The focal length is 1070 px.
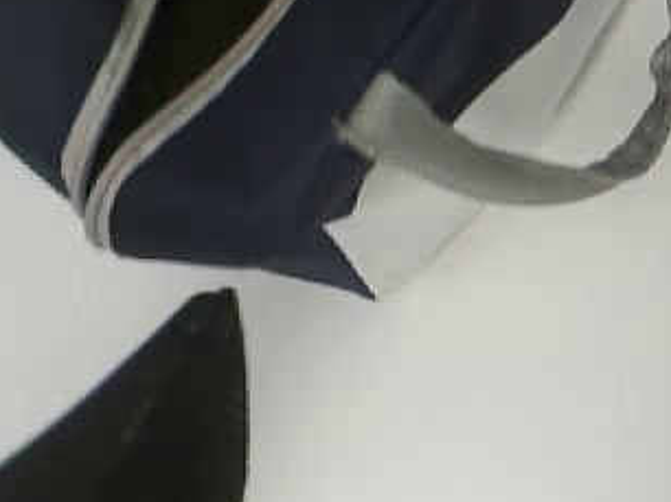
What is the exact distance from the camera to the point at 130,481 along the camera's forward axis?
89 mm

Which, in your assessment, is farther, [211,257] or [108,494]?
[211,257]

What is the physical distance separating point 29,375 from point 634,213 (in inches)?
10.53

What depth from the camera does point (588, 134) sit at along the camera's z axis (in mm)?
436

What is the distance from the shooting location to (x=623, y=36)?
0.44 m

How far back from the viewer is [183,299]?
47.8 cm

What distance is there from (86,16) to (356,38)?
0.186 feet

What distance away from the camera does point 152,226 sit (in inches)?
9.16

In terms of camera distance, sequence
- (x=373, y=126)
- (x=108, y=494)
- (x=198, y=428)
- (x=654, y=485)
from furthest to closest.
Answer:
(x=654, y=485) > (x=373, y=126) > (x=198, y=428) > (x=108, y=494)

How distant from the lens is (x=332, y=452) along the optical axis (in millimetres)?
457

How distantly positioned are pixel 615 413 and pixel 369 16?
26.3 cm

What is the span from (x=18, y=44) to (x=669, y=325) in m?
0.28

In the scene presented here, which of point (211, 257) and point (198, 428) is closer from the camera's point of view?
point (198, 428)

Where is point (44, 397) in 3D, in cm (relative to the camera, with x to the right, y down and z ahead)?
(-12.2, 6.1, 49.1)

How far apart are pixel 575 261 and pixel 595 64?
0.08 meters

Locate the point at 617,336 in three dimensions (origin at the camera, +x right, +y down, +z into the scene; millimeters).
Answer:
(113, 35, 429)

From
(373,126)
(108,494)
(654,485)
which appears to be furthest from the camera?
(654,485)

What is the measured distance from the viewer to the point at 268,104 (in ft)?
0.73

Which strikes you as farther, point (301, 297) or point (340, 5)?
point (301, 297)

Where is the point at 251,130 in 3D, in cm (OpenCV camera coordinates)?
(-1.7, -2.5, 22.4)

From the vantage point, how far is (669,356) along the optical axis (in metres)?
0.42

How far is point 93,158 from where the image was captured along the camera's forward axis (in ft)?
0.74

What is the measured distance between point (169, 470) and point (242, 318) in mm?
374
